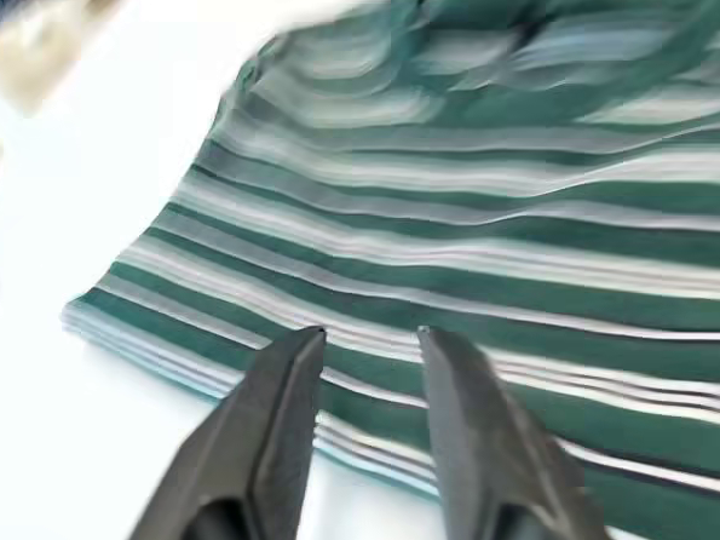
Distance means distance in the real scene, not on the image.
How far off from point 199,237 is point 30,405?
11.8 centimetres

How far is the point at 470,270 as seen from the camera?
15.2cm

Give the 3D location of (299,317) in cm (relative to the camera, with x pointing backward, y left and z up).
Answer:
(-15.5, 2.6, -2.1)

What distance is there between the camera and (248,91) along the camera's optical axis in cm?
27.0

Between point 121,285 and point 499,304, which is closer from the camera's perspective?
point 499,304

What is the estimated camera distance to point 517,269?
0.476 feet

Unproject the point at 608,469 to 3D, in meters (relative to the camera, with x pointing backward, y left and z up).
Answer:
(-0.103, -0.073, -0.058)

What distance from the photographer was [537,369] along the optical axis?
0.11 metres

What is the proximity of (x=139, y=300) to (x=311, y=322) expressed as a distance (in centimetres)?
10.2

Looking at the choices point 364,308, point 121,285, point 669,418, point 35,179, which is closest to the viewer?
point 669,418

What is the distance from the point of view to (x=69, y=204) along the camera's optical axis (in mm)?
274

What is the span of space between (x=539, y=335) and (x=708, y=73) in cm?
14.9

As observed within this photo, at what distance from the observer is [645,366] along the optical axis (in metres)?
0.12

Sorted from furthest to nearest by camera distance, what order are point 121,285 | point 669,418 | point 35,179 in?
point 35,179 > point 121,285 > point 669,418

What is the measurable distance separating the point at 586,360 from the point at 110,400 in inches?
7.82

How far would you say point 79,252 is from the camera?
0.766ft

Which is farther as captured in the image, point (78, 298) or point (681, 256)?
point (78, 298)

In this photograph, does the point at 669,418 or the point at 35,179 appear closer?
the point at 669,418

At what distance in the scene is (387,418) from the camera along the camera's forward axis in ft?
0.42

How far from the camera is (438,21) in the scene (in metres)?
0.24

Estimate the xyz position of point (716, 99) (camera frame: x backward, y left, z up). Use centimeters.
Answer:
(-15.6, -15.0, 7.1)

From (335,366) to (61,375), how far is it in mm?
151

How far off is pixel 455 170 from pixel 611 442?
13.3 cm
